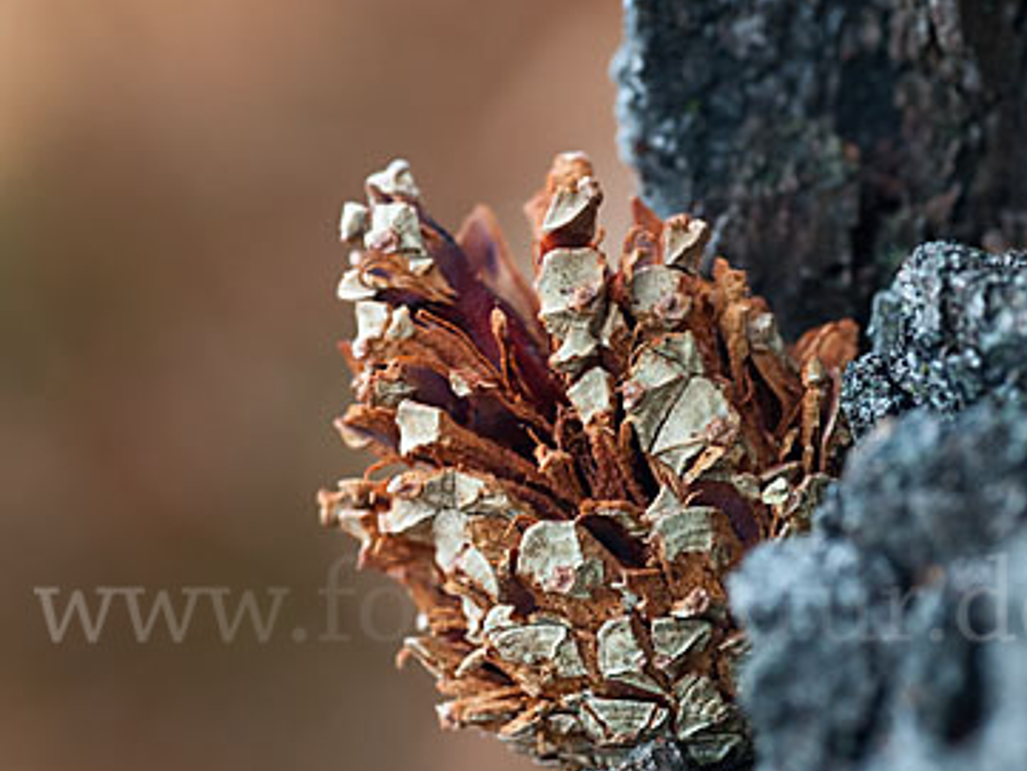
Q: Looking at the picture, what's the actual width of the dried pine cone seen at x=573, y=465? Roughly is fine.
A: Best guess: 0.04 m.
